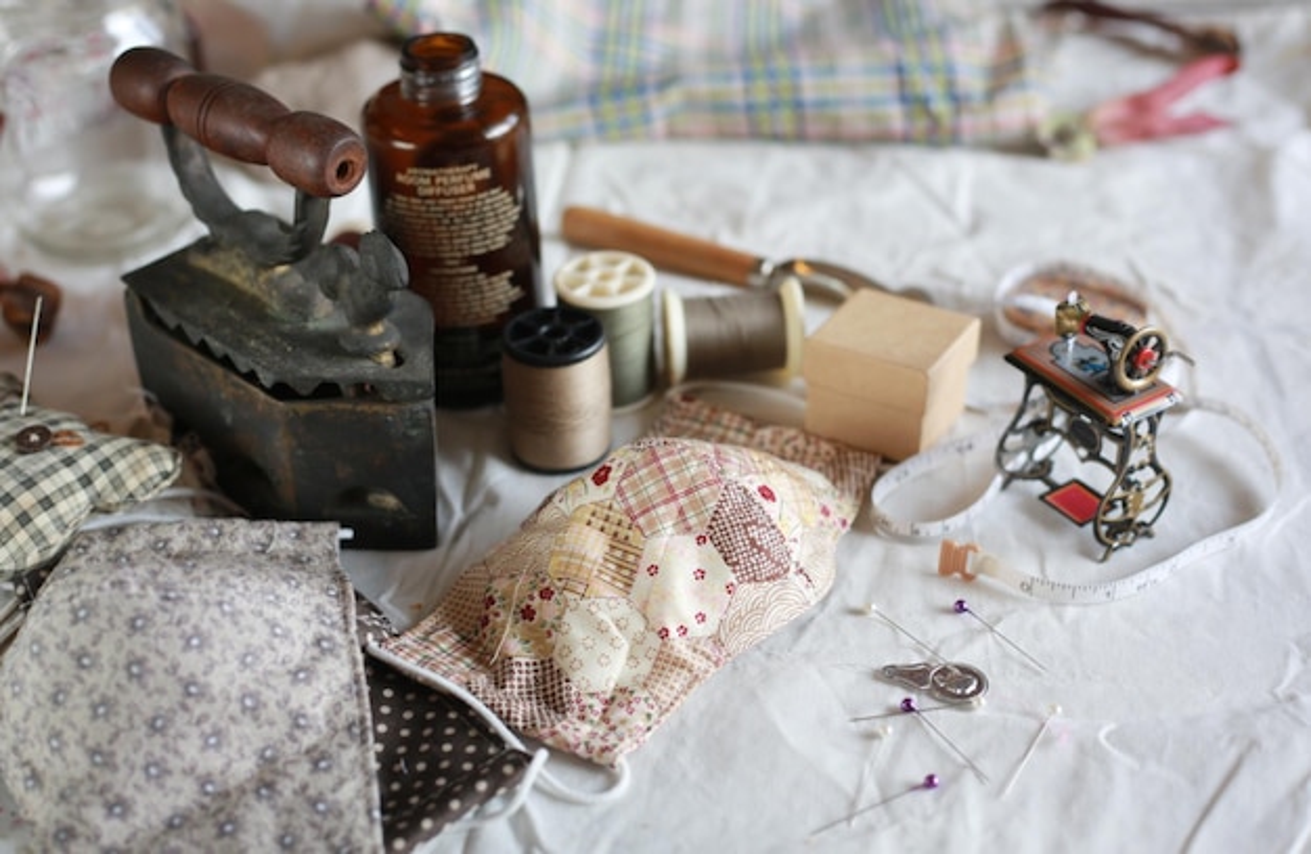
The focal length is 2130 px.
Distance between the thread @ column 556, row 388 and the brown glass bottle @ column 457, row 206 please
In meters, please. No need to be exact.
approx. 0.08 metres
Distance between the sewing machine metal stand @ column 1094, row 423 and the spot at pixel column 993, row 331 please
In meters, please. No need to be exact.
approx. 0.15 metres
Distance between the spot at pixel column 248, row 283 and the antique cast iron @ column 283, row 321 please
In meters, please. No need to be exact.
approx. 0.03 metres
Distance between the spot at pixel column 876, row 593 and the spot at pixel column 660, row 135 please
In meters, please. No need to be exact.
approx. 0.35 metres
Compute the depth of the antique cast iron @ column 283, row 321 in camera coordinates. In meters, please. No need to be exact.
approx. 0.76 metres
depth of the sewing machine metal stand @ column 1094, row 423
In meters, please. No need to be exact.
approx. 0.73 metres
